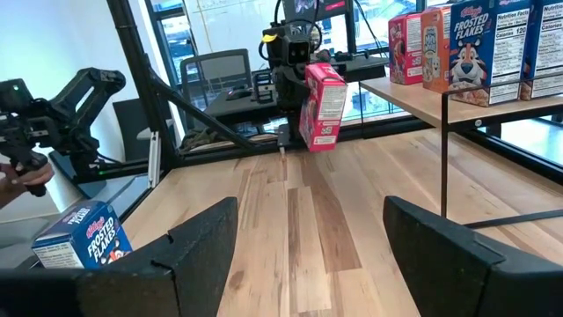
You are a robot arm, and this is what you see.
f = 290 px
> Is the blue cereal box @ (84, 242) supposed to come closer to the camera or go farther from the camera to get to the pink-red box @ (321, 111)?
farther
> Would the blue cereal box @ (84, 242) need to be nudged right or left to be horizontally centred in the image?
right
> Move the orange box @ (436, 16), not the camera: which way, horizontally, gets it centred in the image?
left
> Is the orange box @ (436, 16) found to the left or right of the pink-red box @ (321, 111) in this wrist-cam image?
right
